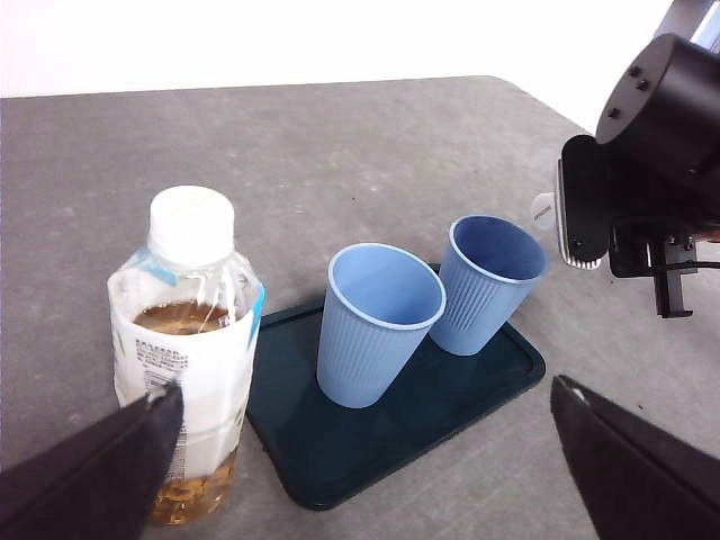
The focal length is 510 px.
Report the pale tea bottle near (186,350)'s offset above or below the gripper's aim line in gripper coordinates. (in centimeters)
3.0 down
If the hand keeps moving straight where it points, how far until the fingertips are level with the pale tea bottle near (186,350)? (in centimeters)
7.5
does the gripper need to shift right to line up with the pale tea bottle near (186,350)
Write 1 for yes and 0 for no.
0
